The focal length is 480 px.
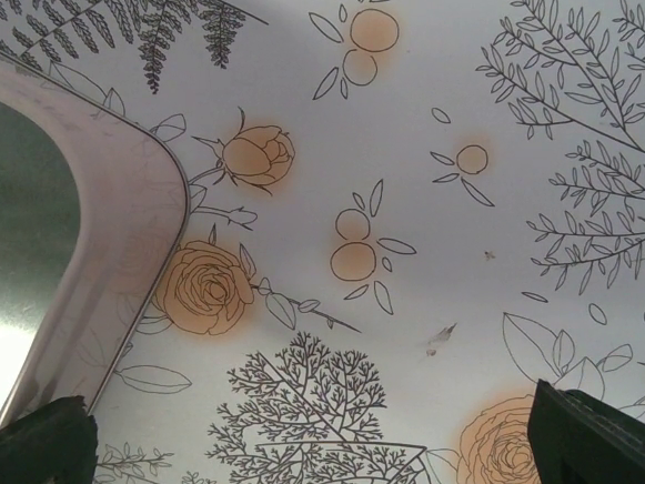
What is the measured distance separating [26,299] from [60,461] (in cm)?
6.3

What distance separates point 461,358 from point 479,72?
7.9 cm

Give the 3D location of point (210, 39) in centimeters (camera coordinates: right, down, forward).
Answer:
(-3.0, -5.3, 12.6)

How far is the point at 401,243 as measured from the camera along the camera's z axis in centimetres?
13.3

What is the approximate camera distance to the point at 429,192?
0.131 meters

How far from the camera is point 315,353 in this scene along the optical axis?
13.6 cm

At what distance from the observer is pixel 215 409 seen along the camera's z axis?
0.137m

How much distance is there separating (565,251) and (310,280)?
7.2 centimetres

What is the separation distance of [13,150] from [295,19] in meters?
0.083

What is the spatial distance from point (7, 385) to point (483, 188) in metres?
0.145

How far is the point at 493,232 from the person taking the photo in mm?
133

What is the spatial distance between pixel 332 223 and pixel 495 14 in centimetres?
6.9

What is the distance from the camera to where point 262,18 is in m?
0.126

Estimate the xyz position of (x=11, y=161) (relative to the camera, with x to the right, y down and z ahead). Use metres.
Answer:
(-0.083, -0.021, 0.125)

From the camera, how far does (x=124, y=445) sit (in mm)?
138

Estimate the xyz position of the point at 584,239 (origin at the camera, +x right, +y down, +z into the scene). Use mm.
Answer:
(73, -1, 133)

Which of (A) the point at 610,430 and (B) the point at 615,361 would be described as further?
(B) the point at 615,361

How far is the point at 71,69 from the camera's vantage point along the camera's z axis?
4.97 inches

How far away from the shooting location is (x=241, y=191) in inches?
5.13

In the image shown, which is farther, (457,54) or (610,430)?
(457,54)
